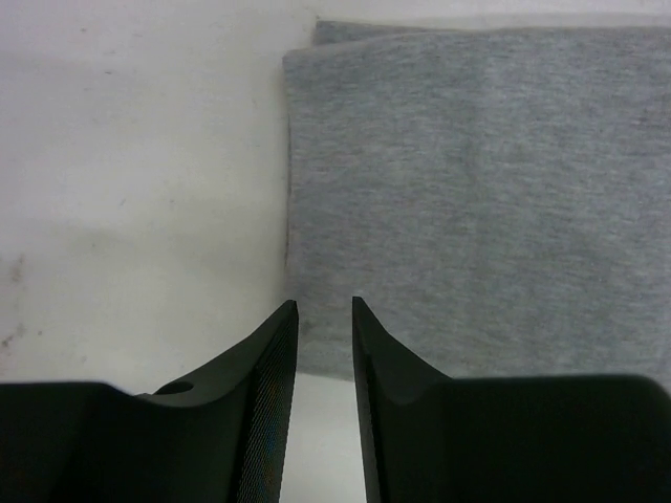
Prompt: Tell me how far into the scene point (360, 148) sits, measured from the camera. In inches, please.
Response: 8.0 in.

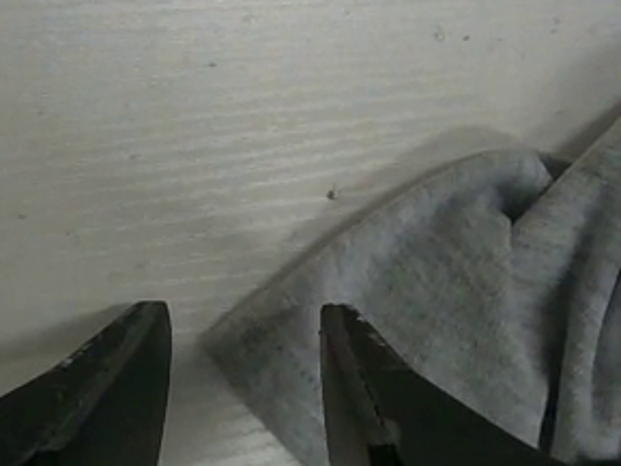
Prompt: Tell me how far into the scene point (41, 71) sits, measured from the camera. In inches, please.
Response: 5.4 in.

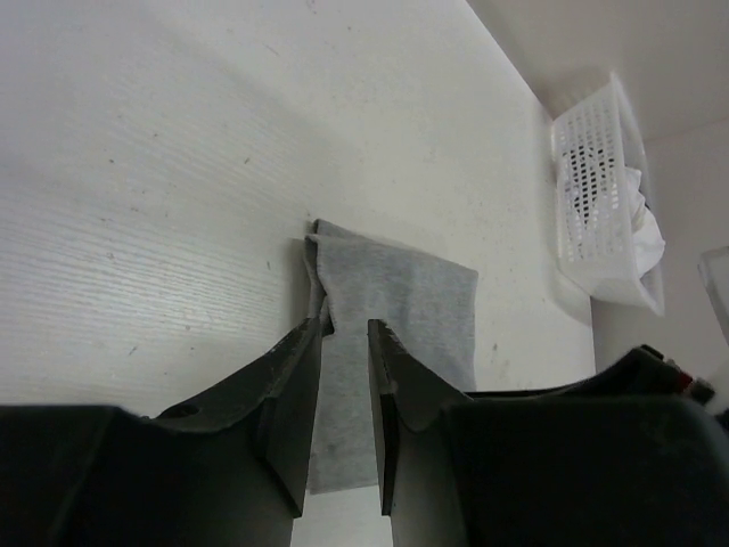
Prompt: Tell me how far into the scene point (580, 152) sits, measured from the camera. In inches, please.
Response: 26.8 in.

